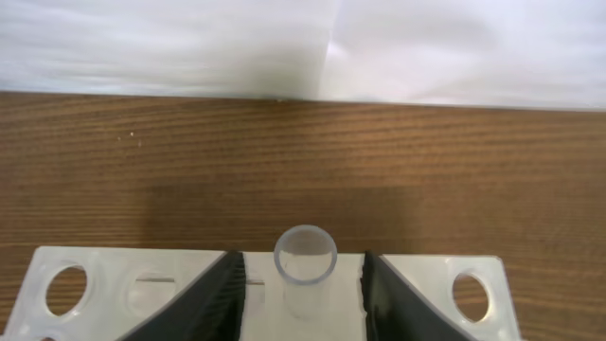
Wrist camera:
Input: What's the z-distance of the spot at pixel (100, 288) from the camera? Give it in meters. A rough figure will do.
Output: Roughly 0.11 meters
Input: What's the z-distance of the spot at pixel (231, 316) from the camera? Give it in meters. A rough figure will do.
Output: Roughly 0.09 meters
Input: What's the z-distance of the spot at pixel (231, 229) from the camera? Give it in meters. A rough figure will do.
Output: Roughly 0.21 meters
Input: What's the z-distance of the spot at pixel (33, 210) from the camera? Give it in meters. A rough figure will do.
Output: Roughly 0.21 meters
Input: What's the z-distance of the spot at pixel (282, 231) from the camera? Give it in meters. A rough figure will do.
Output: Roughly 0.21 meters
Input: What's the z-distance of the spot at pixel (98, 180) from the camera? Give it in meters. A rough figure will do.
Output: Roughly 0.22 meters
